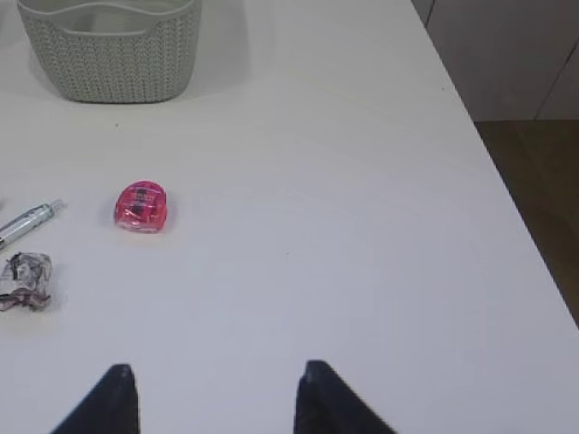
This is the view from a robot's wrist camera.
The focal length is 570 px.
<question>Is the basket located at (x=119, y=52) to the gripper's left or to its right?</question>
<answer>left</answer>
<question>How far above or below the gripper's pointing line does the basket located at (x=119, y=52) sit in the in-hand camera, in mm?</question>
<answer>32 up</answer>
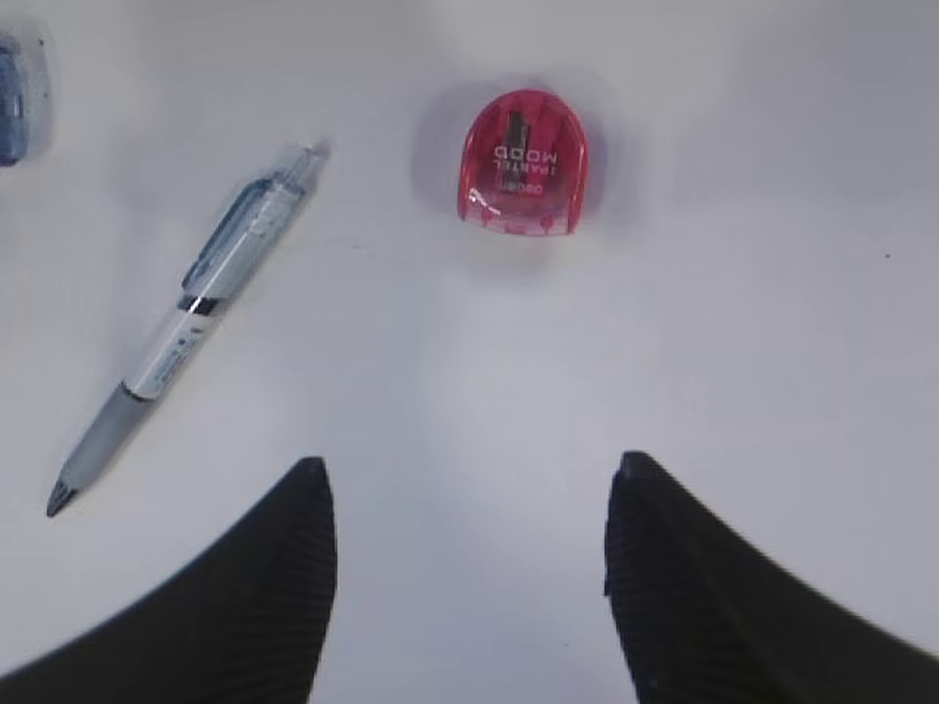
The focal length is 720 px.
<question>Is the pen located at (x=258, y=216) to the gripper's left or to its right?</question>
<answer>left</answer>
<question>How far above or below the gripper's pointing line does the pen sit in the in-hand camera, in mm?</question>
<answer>12 up</answer>
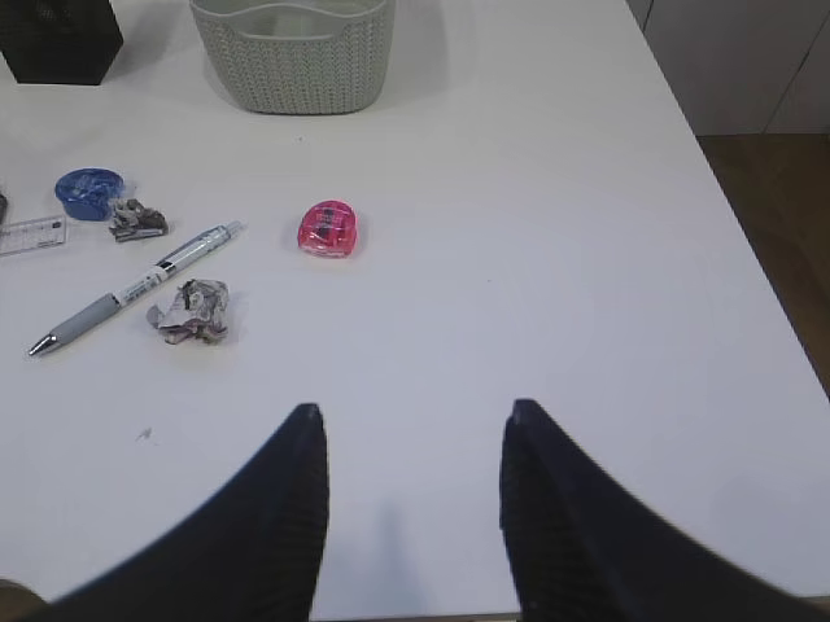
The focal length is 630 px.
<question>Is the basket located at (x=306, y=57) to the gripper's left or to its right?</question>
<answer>left</answer>
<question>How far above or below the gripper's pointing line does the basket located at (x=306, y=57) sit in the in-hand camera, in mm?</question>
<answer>32 up</answer>
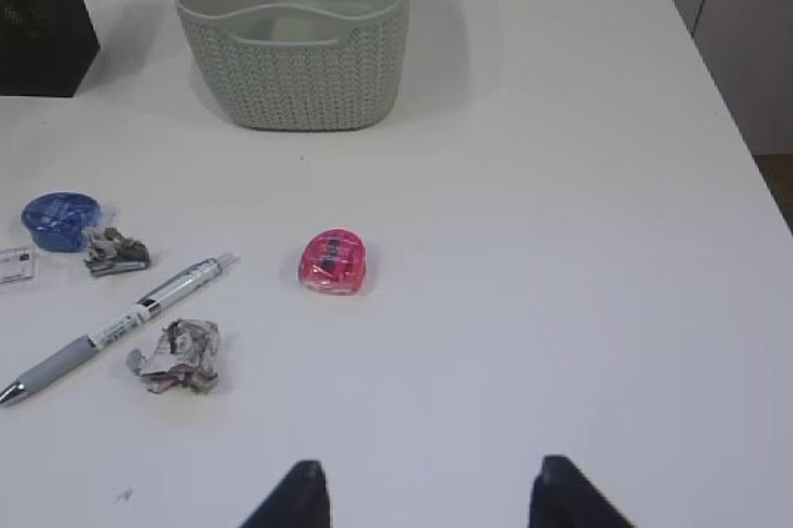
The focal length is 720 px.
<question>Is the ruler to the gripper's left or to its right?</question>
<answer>left</answer>
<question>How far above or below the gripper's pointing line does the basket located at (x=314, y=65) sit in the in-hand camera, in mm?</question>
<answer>32 up</answer>
